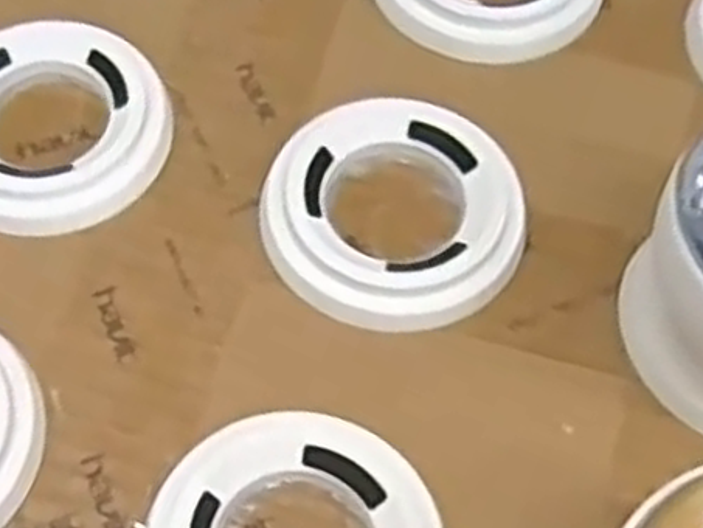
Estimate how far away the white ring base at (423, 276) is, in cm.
31.0
